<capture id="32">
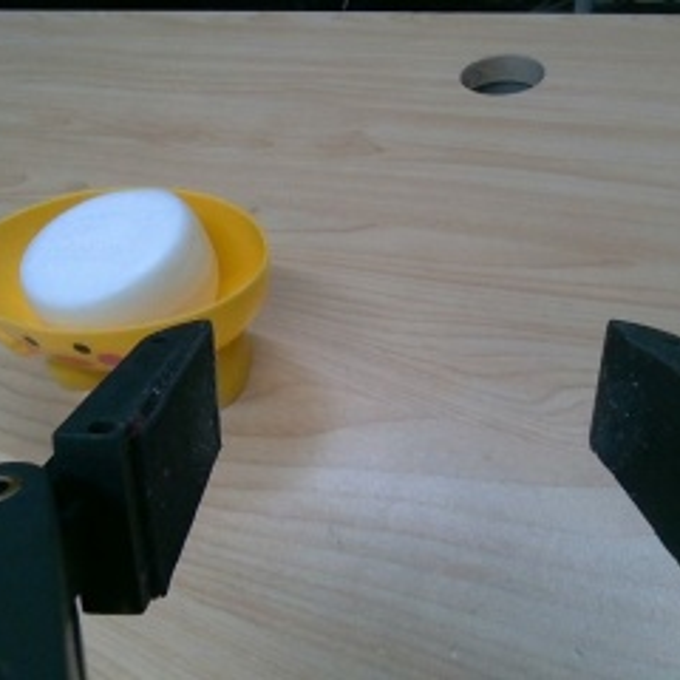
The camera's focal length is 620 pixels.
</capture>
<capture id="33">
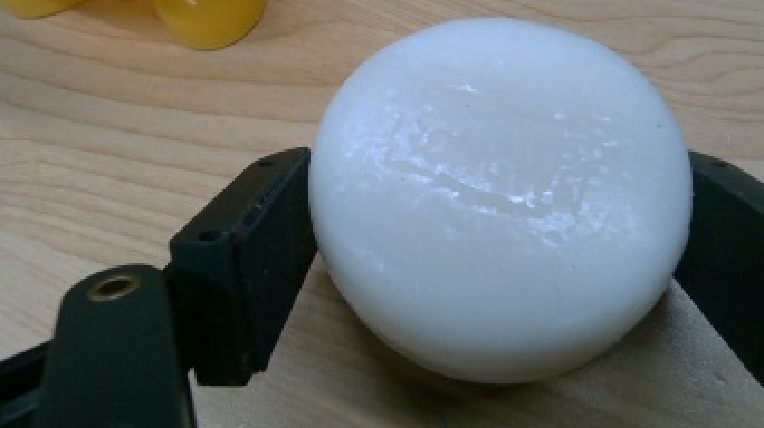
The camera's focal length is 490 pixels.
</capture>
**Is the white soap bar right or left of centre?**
right

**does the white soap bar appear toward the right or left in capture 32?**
left

